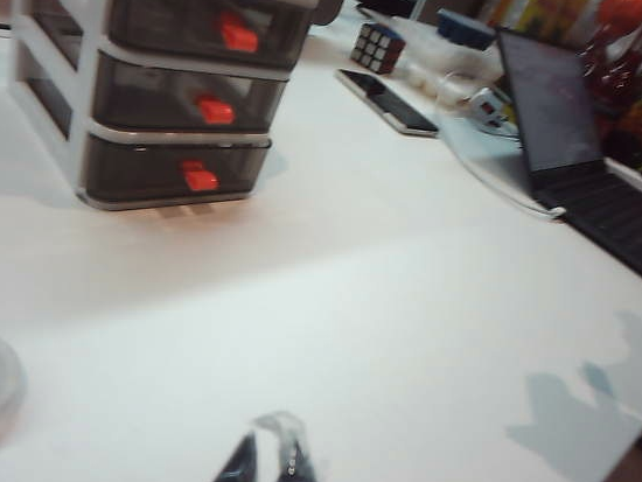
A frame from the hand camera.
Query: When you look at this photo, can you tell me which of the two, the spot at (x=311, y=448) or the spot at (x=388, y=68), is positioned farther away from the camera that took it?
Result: the spot at (x=388, y=68)
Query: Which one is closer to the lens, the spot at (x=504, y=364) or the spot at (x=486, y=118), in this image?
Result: the spot at (x=504, y=364)
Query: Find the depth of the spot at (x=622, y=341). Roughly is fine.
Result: ~46 centimeters
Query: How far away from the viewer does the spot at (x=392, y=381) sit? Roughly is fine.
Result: ~32 centimeters
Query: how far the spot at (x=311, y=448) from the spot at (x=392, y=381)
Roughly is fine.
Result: ~8 centimeters
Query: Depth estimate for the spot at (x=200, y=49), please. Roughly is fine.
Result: ~31 centimeters
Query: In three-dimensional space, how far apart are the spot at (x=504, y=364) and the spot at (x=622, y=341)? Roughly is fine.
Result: ~16 centimeters
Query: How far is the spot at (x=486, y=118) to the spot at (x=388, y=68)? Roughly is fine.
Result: ~18 centimeters
